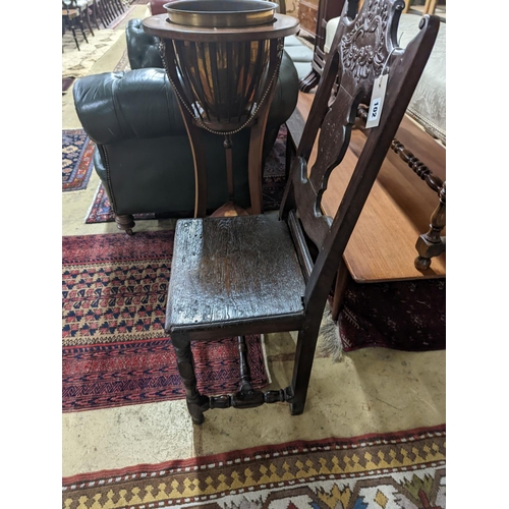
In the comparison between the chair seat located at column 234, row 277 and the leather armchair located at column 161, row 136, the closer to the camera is the chair seat.
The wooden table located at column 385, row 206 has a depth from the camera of 2.1 m.
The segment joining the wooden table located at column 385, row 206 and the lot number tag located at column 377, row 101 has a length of 0.9 m.
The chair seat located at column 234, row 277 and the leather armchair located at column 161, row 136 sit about 0.8 m from each other.
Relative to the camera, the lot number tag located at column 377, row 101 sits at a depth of 1.2 m.
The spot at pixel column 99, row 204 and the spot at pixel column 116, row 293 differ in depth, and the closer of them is the spot at pixel column 116, row 293.
